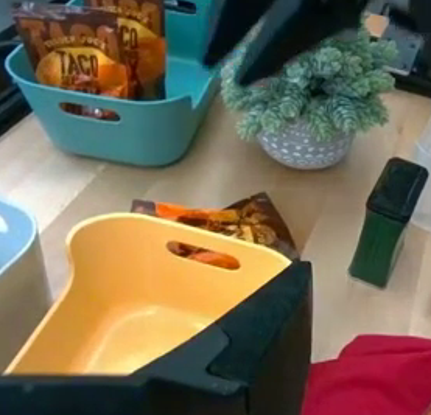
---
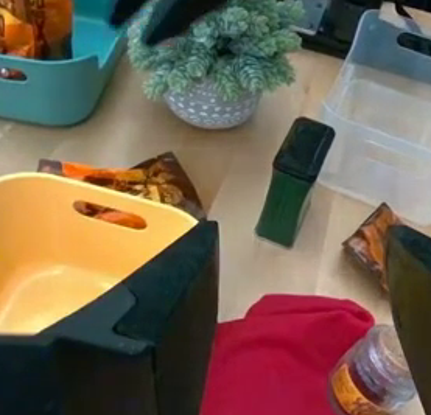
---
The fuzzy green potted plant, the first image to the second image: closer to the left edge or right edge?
Left edge.

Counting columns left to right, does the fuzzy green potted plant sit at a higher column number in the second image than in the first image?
No.

